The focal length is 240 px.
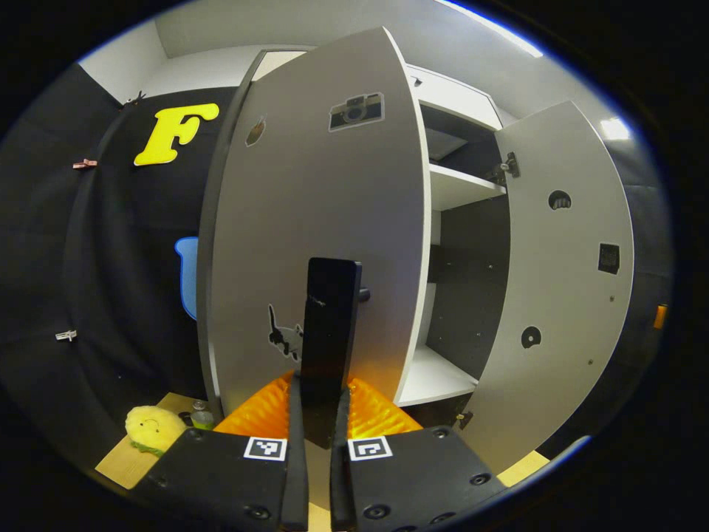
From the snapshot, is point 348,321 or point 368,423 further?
point 348,321

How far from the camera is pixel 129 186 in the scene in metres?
0.278

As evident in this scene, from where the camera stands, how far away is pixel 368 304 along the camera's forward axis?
5.62 inches

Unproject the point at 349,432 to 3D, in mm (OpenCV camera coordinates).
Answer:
(2, 80, 77)

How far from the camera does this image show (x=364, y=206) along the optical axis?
0.475 ft

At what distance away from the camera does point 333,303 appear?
0.118 m

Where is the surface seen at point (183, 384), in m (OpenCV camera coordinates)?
(-0.324, 0.270, 0.318)

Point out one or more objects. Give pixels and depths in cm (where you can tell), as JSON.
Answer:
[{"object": "small bottle", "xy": [201, 416], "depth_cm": 21.7}, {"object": "cat sticker", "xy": [283, 336]}]

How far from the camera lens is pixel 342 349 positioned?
4.58 inches

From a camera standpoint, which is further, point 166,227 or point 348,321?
point 166,227

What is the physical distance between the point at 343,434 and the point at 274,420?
0.033 m

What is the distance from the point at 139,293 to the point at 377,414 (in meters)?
0.456

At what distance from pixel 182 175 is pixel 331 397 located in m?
0.448

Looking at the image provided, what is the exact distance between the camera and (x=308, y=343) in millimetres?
120

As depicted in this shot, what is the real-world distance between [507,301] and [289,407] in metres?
0.292

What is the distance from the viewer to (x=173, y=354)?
0.318m

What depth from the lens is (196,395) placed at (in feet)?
1.057

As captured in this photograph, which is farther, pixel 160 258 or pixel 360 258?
pixel 160 258
